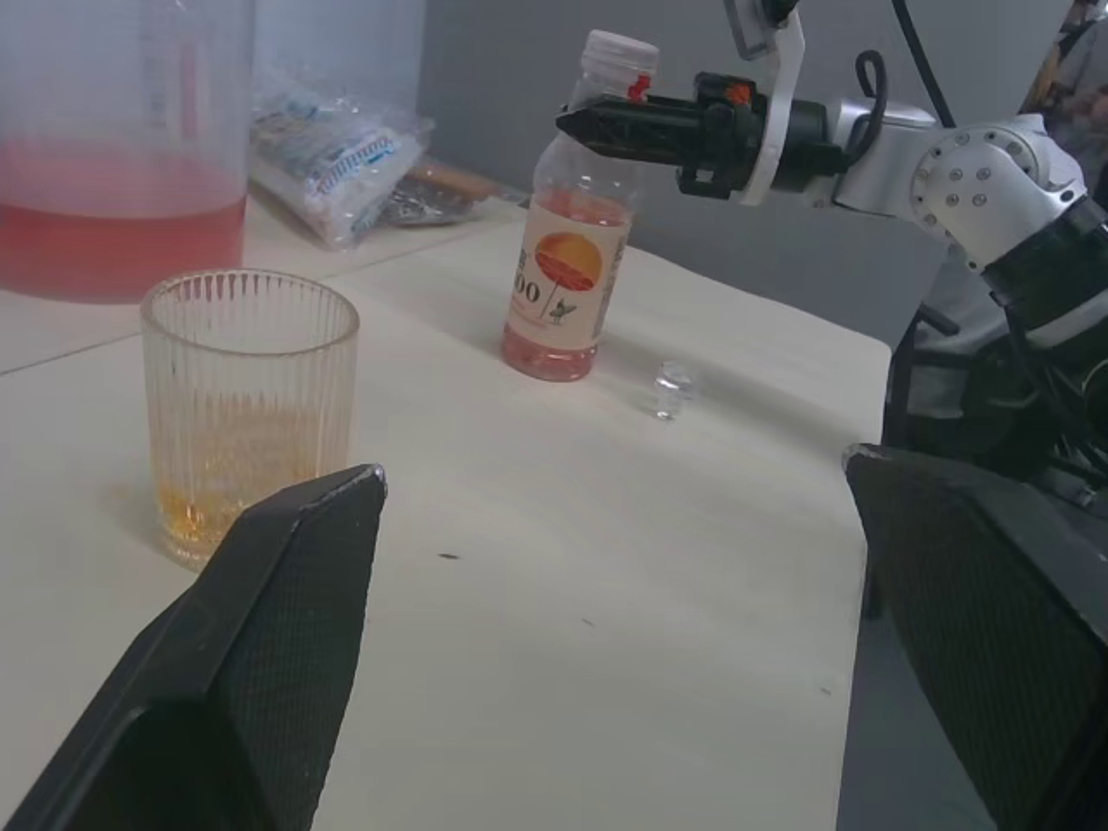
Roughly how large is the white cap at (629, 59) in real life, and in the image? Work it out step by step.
True size ~ 4.0 cm
Opposite edges: (586, 48), (656, 67)
Size in pixels = sqrt((656 - 586)**2 + (67 - 48)**2) = 73 px
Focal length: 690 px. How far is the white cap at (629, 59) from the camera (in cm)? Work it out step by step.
Distance from the camera = focal length * true size / size in pixels = 690 * 4.0 / 73 = 37.8 cm
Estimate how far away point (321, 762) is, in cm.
7.3
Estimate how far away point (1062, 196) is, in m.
0.34
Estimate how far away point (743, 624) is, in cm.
28.8
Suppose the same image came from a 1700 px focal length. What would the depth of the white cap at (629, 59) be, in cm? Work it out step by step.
Distance from the camera = focal length * true size / size in pixels = 1700 * 4.0 / 73 = 93.2 cm
